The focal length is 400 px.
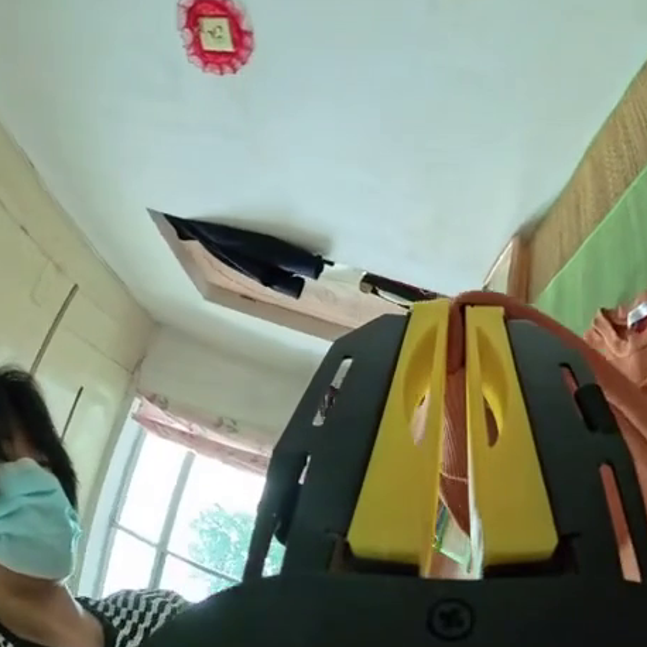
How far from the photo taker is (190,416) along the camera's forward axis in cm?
511.5

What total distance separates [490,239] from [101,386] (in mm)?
4864

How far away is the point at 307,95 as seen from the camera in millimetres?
1422

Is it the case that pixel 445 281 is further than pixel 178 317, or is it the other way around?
pixel 178 317

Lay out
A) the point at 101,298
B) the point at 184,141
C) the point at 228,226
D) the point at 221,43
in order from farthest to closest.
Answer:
the point at 101,298
the point at 228,226
the point at 184,141
the point at 221,43

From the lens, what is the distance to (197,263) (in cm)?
353.4

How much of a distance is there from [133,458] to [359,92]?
570.6cm

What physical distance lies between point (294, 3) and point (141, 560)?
6.479 meters

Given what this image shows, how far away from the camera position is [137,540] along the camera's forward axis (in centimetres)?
517.2

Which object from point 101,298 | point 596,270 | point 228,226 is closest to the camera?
point 596,270

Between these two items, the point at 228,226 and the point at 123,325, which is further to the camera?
the point at 123,325

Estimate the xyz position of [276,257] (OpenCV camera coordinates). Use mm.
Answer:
(-300, -396, 2467)

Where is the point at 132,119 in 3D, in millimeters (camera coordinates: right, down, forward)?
(-1078, -1023, 1893)

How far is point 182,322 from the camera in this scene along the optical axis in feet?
16.550

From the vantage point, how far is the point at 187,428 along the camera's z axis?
5.144 meters

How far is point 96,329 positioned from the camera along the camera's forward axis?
4.359m

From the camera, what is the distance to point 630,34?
2.253 feet

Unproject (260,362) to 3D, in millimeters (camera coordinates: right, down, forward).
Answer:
(-828, 491, 5241)

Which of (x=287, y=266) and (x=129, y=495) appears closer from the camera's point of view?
(x=287, y=266)

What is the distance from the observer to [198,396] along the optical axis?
17.014ft

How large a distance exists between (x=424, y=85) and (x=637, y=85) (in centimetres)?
69.9

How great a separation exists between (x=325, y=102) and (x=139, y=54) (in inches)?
35.78

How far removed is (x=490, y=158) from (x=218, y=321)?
3.658 metres
